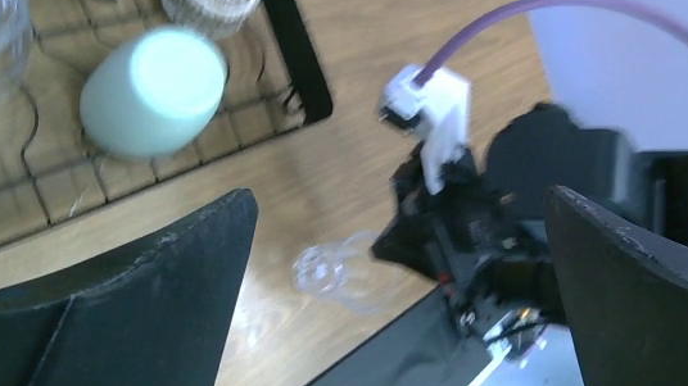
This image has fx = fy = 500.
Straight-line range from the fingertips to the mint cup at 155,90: 18.7 cm.
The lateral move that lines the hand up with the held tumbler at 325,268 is 6.8 cm to the left.
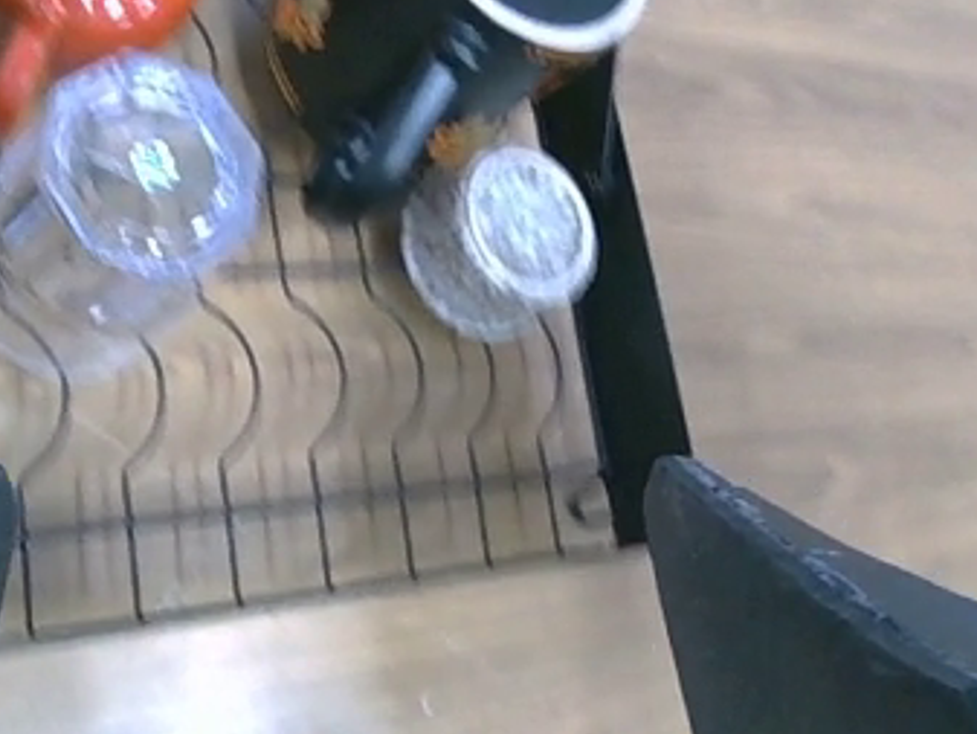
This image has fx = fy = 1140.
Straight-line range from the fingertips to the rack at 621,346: 34.4 cm.
